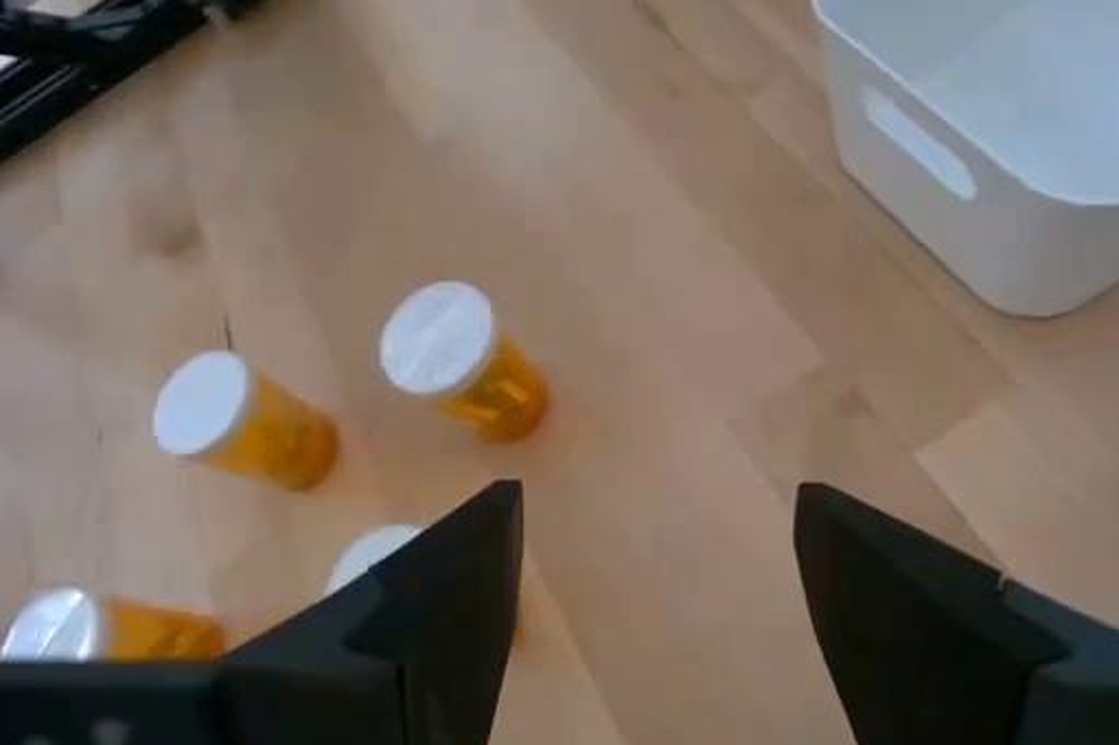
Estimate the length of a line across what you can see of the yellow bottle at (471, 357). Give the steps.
Actual size: about 7.7 cm
Opposite edges: (392, 313), (549, 401)
Apparent size = sqrt((549 - 392)^2 + (401 - 313)^2) = 180 px
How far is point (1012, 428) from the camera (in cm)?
25.6
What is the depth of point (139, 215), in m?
0.489
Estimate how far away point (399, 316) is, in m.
0.280
